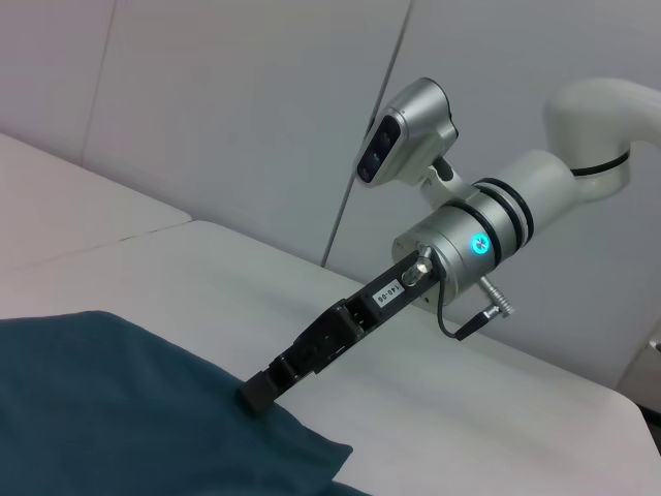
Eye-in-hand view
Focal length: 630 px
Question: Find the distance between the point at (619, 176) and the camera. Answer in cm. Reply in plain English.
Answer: In this image, the depth of the point at (619, 176) is roughly 49.3 cm.

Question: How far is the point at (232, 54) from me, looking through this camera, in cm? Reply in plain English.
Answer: In this image, the depth of the point at (232, 54) is roughly 82.7 cm.

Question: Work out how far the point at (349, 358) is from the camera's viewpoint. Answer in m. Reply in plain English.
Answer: From the viewpoint of this photo, the point at (349, 358) is 0.602 m away.

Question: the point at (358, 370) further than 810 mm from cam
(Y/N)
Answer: N

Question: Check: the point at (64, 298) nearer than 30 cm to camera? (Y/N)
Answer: N

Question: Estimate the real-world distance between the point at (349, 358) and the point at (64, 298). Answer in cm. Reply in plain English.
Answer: From the point at (349, 358) to the point at (64, 298) it is 26.0 cm.

